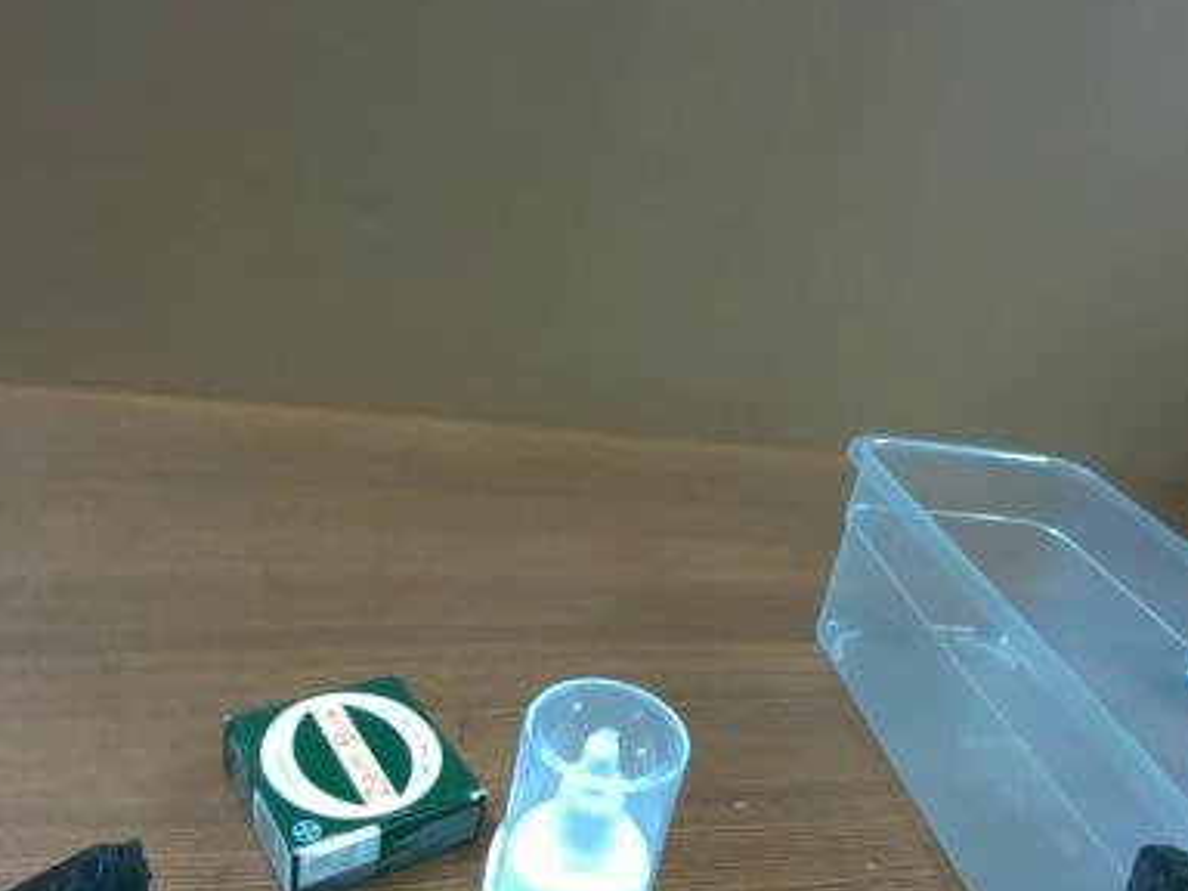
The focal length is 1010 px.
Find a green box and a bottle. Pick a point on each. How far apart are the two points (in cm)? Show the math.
Green box: pixel (363, 796), depth ≈ 30.8 cm
Bottle: pixel (601, 753), depth ≈ 17.8 cm
Gap across the image ≈ 8.8 cm
Depth gap = 30.8 − 17.8 = 13.0 cm
Total distance = √(gap across the image² + depth gap²) = √(8.8² + 13.0²) = 15.7 cm
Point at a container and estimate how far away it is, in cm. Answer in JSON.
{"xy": [982, 586], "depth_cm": 35.3}
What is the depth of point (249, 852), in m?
0.310
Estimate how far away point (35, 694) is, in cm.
34.9
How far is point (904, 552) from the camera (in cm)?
41.4
